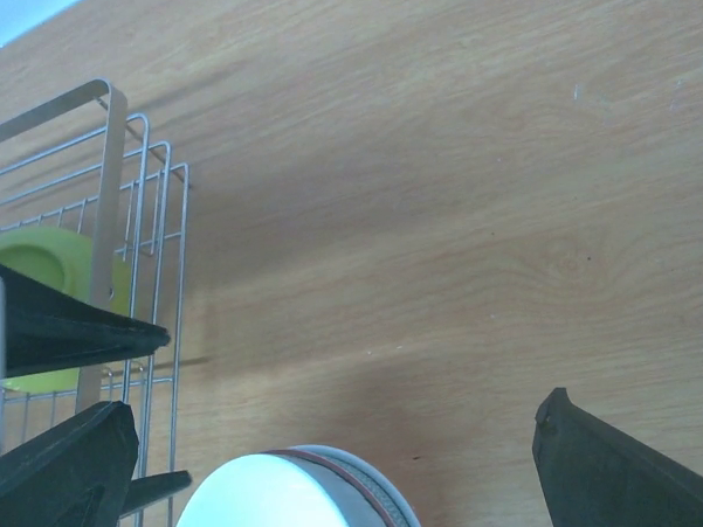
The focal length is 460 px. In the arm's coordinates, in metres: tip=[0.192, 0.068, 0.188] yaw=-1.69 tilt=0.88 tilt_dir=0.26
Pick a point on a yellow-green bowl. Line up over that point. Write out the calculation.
Yellow-green bowl: pixel (49, 255)
Going straight down, the gripper lands at: (467, 429)
Error right in the picture ≈ -0.226 m
Error up in the picture ≈ 0.099 m
Picture right, in the arm's axes = (cos(yaw), sin(yaw)) = (cos(-1.69), sin(-1.69)) = (-0.119, -0.993)
Picture up, in the arm's axes = (-sin(yaw), cos(yaw)) = (0.993, -0.119)
Move = error right * picture right + error up * picture up = -0.226 * (-0.119, -0.993) + 0.099 * (0.993, -0.119) = (0.125, 0.213) m
New position = tip + move = (0.192, 0.068) + (0.125, 0.213) = (0.317, 0.281) m
Distance to move = sqrt(0.125^2 + 0.213^2) = 0.247 m
Lined up before moving (within 0.02 m)? 0.247 >= 0.02, so no
